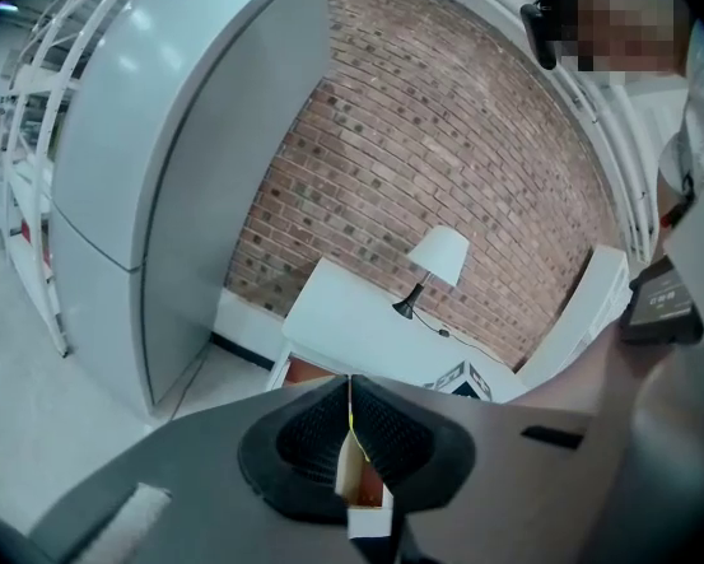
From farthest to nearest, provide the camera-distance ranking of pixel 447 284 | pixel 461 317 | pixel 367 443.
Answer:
pixel 461 317, pixel 447 284, pixel 367 443

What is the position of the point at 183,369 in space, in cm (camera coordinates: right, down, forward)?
(-79.8, 42.3, 68.8)

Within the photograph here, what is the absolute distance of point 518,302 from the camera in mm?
1053

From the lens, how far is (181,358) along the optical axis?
63.6cm

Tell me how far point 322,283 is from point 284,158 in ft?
1.94

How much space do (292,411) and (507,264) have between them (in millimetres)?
1302

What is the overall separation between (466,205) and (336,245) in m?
0.67

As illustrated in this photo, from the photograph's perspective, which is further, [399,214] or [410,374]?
[399,214]

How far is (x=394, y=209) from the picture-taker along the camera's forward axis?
2.721 feet

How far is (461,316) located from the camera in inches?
41.26

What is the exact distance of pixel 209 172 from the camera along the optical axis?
0.38 m

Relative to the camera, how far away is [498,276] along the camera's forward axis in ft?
3.21

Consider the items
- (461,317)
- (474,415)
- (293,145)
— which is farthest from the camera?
(461,317)

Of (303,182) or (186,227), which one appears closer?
(186,227)

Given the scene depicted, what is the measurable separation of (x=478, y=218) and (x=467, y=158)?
0.30 meters

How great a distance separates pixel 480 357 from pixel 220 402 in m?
1.27

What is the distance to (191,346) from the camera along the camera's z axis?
713mm

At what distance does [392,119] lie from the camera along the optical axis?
0.69m

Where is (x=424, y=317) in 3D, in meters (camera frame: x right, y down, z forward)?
(0.354, 0.174, 0.900)

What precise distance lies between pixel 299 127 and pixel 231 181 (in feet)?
1.41

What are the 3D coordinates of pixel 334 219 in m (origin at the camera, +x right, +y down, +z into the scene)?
(-0.079, -0.280, 0.831)

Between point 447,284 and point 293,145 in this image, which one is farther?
point 447,284

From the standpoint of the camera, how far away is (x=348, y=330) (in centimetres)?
44.0
